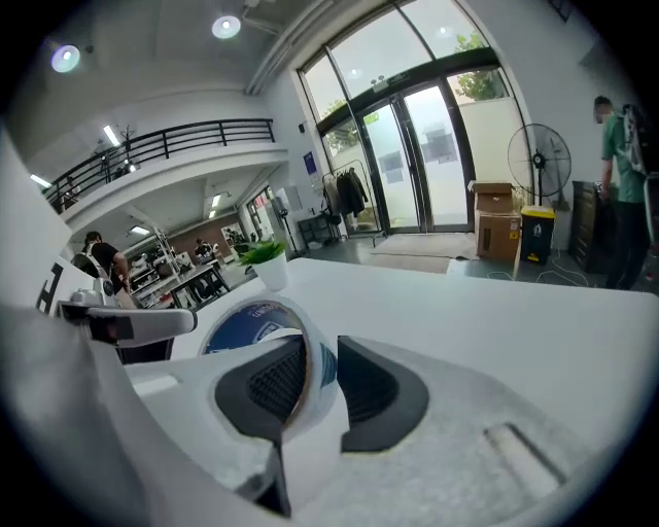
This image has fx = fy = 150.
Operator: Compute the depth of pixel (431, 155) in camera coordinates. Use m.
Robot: around 1.834 meters
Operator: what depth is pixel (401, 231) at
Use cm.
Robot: around 277.3 centimeters
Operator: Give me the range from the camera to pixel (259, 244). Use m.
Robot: around 0.402 meters
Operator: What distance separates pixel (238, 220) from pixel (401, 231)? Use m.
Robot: around 5.811 meters
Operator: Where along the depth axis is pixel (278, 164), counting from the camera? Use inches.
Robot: around 142.0 inches
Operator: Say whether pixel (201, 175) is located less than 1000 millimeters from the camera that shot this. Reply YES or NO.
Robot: NO
